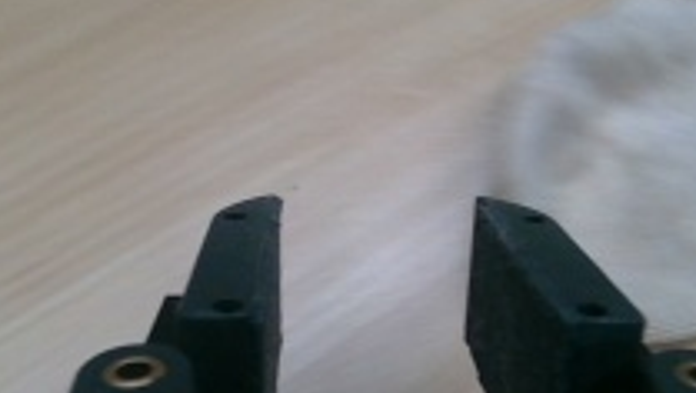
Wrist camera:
1. Hey, which is nearer the camera, the spot at pixel x=121, y=71 or the spot at pixel x=234, y=344? Use a full sentence.
Looking at the spot at pixel x=121, y=71 and the spot at pixel x=234, y=344, the camera sits closer to the spot at pixel x=234, y=344.
2. Checking: how far is the spot at pixel x=437, y=31 from my camera right now? No need to be exact. Use a full sentence.
Seen from the camera, the spot at pixel x=437, y=31 lies at a depth of 8 inches.
3. Is the spot at pixel x=314, y=58 at a shallower depth than the spot at pixel x=254, y=264? Return a boolean.
false
